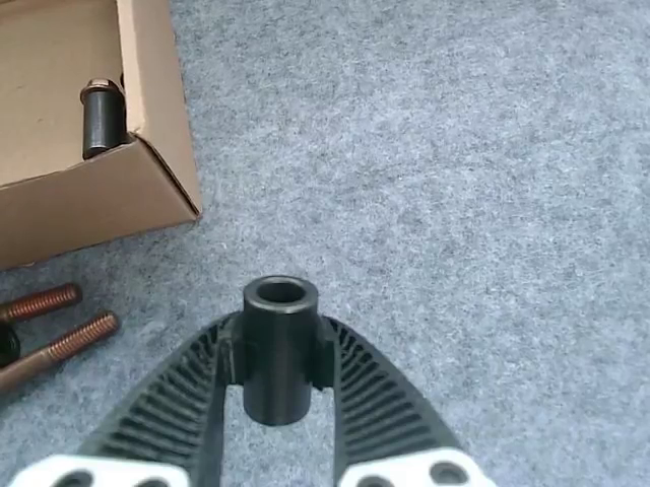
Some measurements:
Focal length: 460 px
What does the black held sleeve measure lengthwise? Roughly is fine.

39 mm.

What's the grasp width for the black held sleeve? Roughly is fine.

17 mm.

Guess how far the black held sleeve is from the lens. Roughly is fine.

113 mm.

